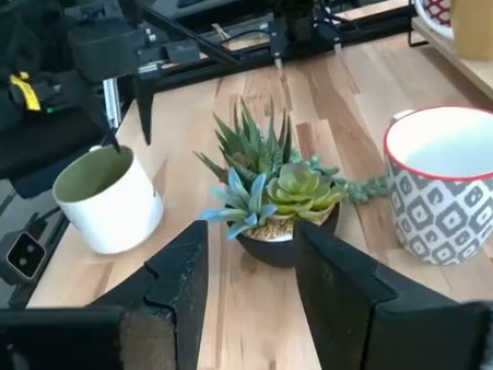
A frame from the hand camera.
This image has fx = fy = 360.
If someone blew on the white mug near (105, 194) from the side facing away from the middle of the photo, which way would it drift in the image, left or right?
right
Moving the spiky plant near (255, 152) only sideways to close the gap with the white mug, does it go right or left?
left
